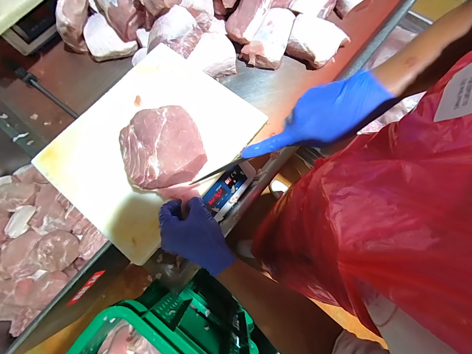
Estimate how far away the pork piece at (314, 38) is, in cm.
68.7
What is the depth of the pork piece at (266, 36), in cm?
68.7
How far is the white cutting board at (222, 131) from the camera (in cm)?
44.1
